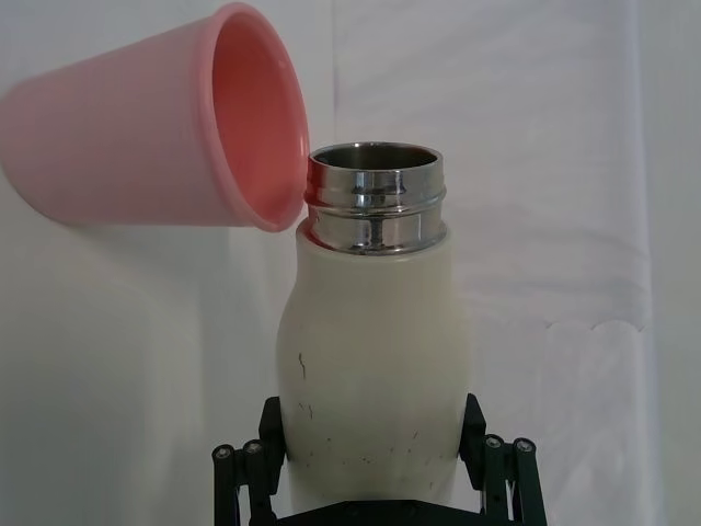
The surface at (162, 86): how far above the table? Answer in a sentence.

Its height is 2.8 in.

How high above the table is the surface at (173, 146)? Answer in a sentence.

Its height is 2.8 in.

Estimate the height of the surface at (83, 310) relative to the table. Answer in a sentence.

It's 0.0 in up.

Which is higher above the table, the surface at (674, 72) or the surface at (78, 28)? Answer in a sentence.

It's the surface at (674, 72).

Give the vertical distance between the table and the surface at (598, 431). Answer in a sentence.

Its height is 9.5 in.

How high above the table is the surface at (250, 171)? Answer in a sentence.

Its height is 2.5 in.

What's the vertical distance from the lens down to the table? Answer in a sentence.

The camera is at 5.6 in.

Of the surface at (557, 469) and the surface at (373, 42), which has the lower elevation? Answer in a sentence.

The surface at (373, 42) is lower.

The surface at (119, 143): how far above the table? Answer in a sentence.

Its height is 2.0 in.

